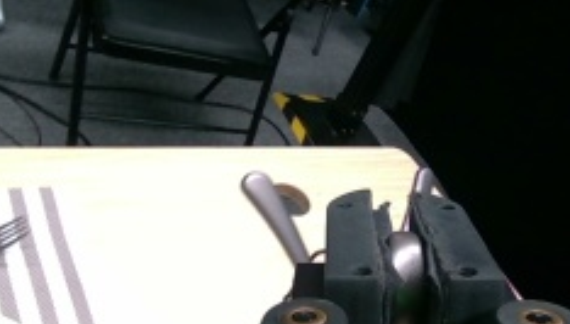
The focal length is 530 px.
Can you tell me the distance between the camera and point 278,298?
478 mm

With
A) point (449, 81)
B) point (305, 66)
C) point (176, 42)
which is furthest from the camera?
point (305, 66)

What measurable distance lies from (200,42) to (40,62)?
70.3 centimetres

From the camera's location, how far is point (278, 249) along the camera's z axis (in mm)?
524

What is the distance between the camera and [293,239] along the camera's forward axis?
12.44 inches

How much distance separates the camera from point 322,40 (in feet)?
7.784

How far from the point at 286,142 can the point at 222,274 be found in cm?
134.6

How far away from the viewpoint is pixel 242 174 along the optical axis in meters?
0.591

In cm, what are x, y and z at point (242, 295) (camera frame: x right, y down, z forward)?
(-3.7, 11.8, 46.5)

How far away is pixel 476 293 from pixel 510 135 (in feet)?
4.725

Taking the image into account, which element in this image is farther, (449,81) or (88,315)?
(449,81)

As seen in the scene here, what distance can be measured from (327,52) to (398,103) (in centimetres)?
67.4

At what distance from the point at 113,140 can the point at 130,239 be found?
107.7cm

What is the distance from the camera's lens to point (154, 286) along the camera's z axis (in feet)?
1.456

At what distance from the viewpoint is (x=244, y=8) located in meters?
1.392

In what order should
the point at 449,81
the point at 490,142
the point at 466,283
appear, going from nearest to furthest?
the point at 466,283 < the point at 490,142 < the point at 449,81

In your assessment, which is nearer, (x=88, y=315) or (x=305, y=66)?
(x=88, y=315)

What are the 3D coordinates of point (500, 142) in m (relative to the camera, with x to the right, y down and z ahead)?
(0.599, -0.056, 1.420)

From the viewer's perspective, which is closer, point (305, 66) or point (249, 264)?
point (249, 264)

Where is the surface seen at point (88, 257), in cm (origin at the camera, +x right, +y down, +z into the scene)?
(-15.7, 7.8, 44.3)

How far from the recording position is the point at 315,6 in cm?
271.1

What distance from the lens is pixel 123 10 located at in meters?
1.161

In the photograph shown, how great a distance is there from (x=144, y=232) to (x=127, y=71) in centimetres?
135.0
